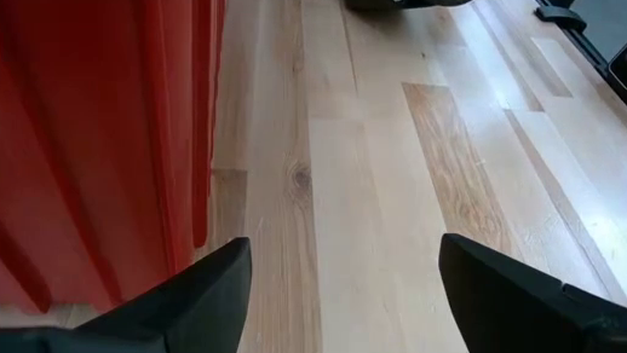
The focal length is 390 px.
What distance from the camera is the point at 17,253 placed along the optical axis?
15.4 cm

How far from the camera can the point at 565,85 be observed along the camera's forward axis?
39.7 cm

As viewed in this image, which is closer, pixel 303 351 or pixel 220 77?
pixel 303 351

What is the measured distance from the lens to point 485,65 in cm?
39.9

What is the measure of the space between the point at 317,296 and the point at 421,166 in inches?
5.25

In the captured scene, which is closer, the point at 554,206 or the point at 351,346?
the point at 351,346

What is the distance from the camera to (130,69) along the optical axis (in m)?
0.096

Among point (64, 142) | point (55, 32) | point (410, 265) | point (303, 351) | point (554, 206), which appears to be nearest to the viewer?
point (55, 32)

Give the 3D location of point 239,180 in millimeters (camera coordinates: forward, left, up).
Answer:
(258, 49, -3)

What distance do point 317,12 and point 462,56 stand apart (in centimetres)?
15.8

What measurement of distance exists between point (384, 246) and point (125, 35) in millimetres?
191

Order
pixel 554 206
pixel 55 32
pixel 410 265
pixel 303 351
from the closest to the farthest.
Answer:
pixel 55 32
pixel 303 351
pixel 410 265
pixel 554 206

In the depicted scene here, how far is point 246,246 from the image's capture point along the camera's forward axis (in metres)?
0.098

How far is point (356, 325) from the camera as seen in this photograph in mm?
206

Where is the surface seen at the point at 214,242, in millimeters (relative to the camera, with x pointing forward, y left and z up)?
(226, 57, -38)

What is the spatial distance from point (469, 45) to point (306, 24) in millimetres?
174

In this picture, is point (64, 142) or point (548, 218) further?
point (548, 218)

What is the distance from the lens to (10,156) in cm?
11.4

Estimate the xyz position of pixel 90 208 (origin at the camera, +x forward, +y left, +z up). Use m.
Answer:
(0.136, 0.078, -0.011)

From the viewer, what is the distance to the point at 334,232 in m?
0.243

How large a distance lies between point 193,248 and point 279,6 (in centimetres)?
30.2

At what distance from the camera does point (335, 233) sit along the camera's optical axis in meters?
0.243
